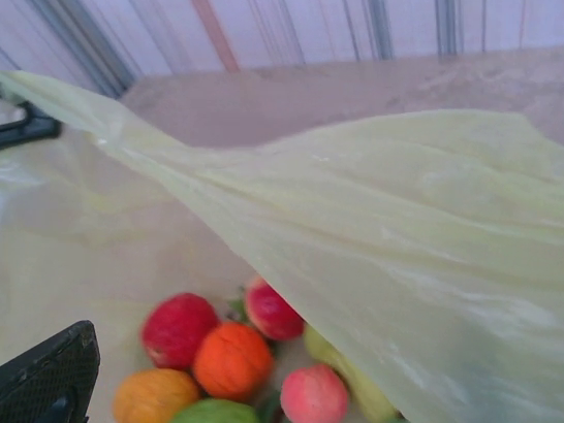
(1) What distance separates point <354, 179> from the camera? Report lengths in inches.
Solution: It's roughly 17.5 inches from the lens.
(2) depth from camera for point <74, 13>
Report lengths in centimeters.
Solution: Somewhere near 72.9 centimeters.
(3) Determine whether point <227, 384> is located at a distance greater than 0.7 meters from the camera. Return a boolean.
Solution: False
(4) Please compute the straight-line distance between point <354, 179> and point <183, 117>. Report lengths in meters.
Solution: ~0.345 meters
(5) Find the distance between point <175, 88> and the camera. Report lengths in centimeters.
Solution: Around 73.7 centimeters.
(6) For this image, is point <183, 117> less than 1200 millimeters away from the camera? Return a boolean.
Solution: True
